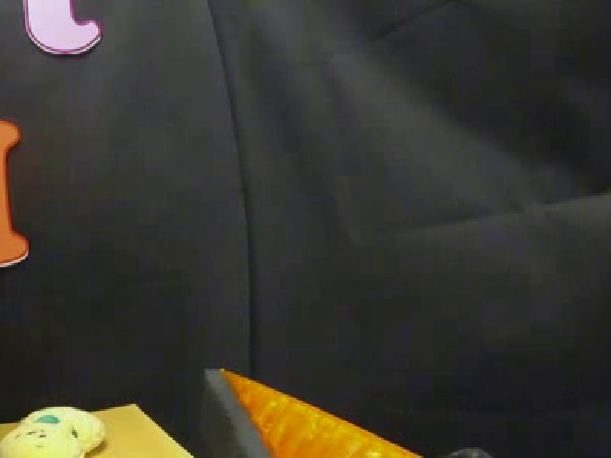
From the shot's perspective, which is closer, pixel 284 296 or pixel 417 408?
pixel 417 408

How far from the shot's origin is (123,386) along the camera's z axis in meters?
1.003

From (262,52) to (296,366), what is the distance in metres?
0.780

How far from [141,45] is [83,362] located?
2.763 ft

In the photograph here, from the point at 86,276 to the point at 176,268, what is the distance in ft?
0.663

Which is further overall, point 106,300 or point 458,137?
point 106,300

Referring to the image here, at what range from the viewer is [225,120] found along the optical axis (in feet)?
3.716

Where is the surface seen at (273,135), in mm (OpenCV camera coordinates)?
(-66, -227, 1058)

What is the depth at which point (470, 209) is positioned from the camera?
76.6 cm

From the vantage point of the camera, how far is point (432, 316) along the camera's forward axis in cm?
82.2

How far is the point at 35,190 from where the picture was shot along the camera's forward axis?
89.1cm

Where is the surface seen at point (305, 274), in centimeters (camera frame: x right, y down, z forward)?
(0.3, 10.5, 101.9)

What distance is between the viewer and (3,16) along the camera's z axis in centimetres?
83.1

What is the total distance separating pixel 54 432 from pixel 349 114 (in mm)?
820

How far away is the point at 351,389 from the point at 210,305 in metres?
0.392

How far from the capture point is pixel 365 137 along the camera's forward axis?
0.896 m

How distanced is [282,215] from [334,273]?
0.632 feet

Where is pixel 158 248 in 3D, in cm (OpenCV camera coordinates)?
(-32.0, 5.1, 103.8)

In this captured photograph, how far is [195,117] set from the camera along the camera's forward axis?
1.092 meters

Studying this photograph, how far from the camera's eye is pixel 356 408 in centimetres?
92.7

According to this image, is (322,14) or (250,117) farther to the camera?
(250,117)
